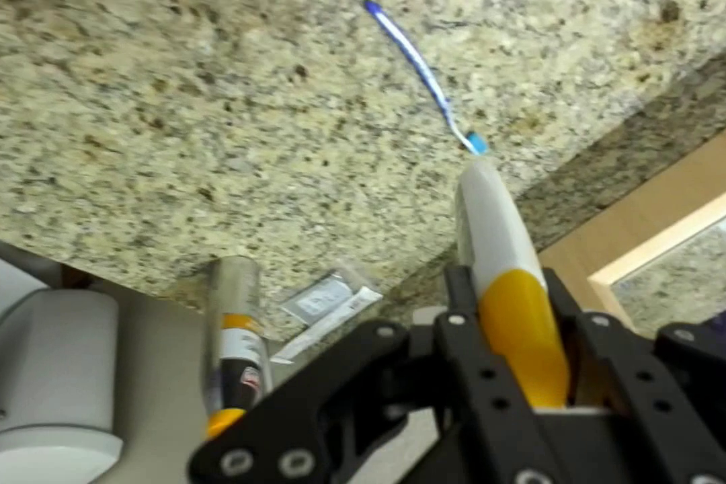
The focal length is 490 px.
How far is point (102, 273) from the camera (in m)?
0.507
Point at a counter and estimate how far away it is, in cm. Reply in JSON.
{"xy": [186, 154], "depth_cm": 43.0}
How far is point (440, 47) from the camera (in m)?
0.410
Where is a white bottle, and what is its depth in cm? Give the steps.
Location: (492, 222)
Edges: (476, 298), (543, 274)
Size in the image = sqrt((543 - 476)^2 + (298 - 274)^2) = 71 px
Actual size ≈ 2.2 cm
Depth = focal length * actual size / size in the image = 490 * 2.2 / 71 = 15.2 cm
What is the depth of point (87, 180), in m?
0.425
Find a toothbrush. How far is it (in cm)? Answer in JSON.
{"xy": [421, 69], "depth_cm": 41.4}
